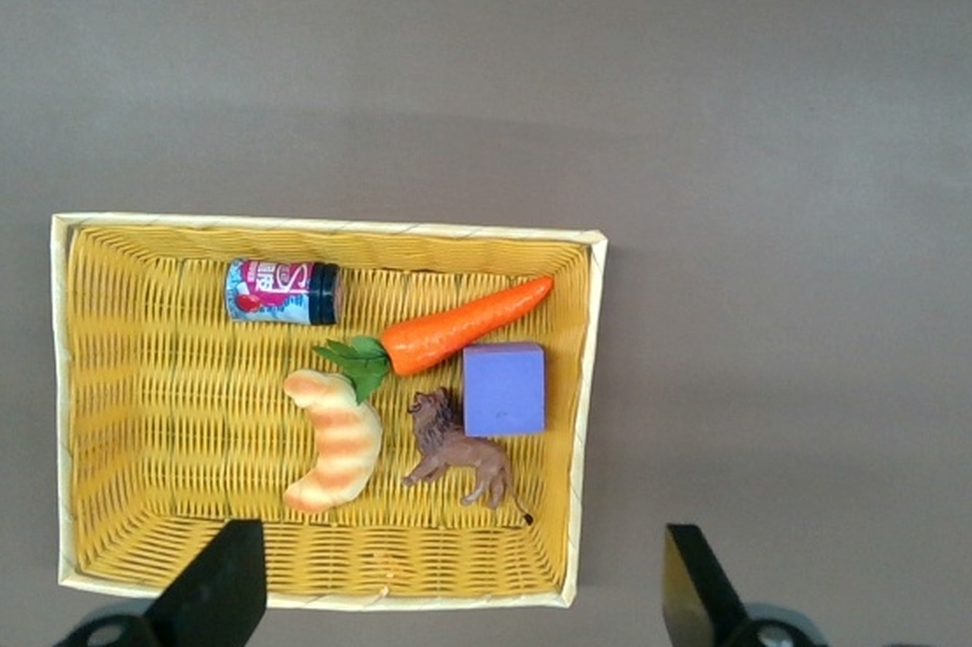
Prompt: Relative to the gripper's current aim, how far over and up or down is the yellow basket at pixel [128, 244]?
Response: 274 millimeters to the left and 55 millimeters up

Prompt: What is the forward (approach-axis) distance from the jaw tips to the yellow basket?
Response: Approx. 349 millimeters

